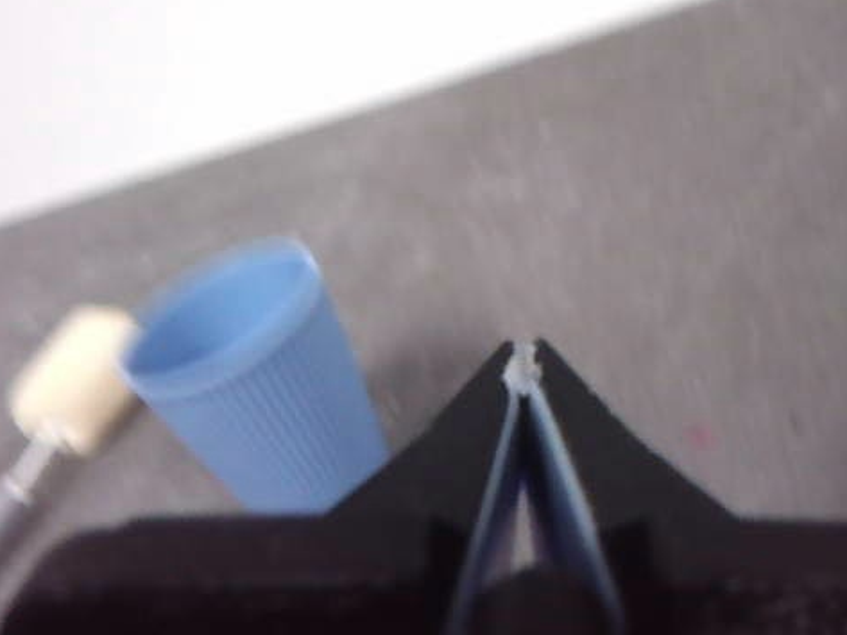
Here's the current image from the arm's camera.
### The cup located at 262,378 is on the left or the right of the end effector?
Looks like left.

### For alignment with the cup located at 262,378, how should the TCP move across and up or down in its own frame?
Shift 9.3 cm left and 9.0 cm down.

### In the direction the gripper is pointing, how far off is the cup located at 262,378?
That'd be 13.2 cm.

